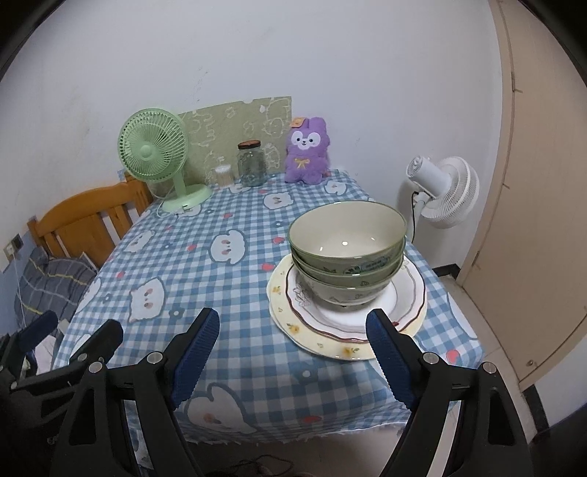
The spot at pixel column 323, row 295 has a depth from the camera of 22.8 cm.
The camera sees the spot at pixel column 400, row 199 at a depth of 88.7 cm.
The distance from the spot at pixel column 260, row 282 to the spot at pixel column 433, row 258 is 119.9 cm.
From the lens, the spot at pixel column 458, row 359 is about 20.9 cm away.
The depth of the spot at pixel column 433, row 258 is 116.0 cm.
The Euclidean distance from the spot at pixel column 323, row 295 to the spot at pixel column 237, row 368 measures 13.7 cm.
Of the spot at pixel column 237, row 368 and the spot at pixel column 260, row 282, the shallower in depth is the spot at pixel column 237, row 368.
